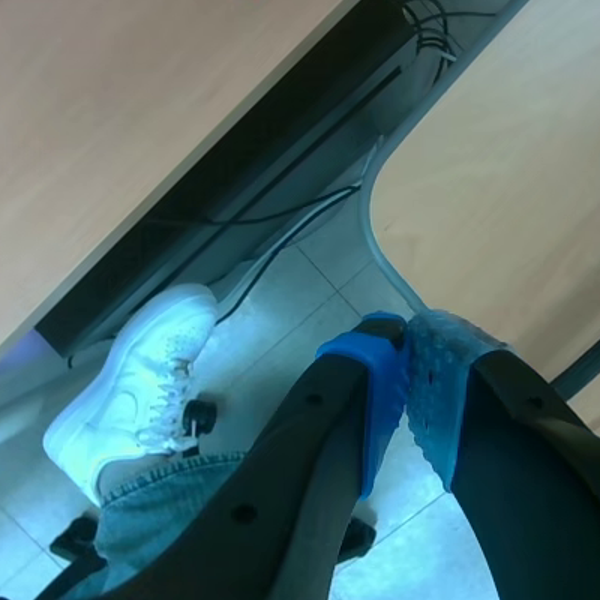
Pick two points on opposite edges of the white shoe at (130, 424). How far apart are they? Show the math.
Actual span ~ 25.2 cm
Opposite edges: (82, 489), (215, 310)
Span in pixels = sqrt((215 - 82)**2 + (489 - 310)**2) = 223 px
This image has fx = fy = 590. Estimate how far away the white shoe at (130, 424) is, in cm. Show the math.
Distance from the camera = focal length * actual span / span in pixels = 590 * 25.2 / 223 = 66.7 cm
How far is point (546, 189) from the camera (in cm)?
36.1
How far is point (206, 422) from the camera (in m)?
1.207
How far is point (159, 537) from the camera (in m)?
0.616
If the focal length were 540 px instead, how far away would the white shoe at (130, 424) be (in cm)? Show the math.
Distance from the camera = focal length * actual span / span in pixels = 540 * 25.2 / 223 = 61.0 cm
